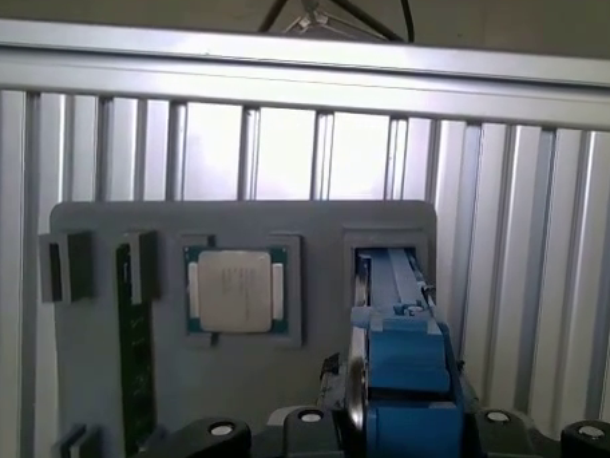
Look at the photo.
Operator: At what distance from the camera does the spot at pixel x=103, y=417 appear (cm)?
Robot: 29.9
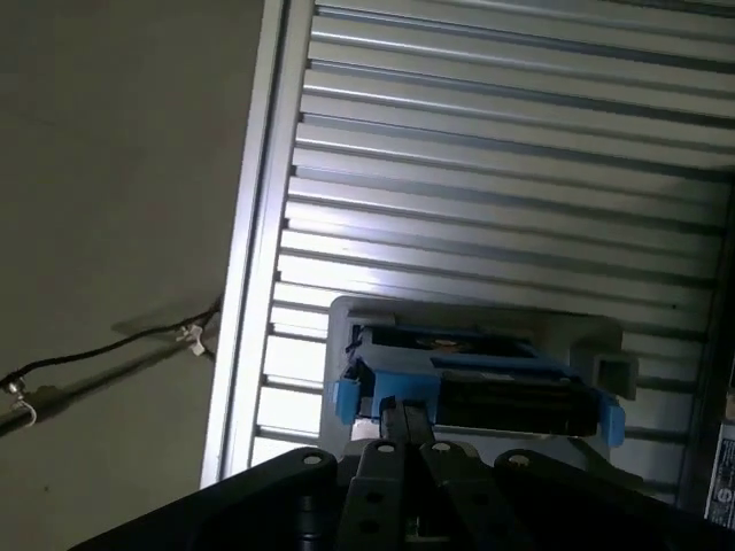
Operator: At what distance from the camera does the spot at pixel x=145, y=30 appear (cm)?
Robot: 117.5
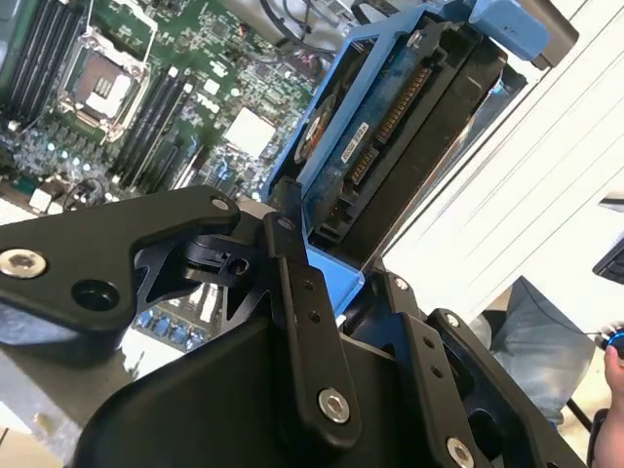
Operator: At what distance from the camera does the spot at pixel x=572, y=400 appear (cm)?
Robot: 105.4
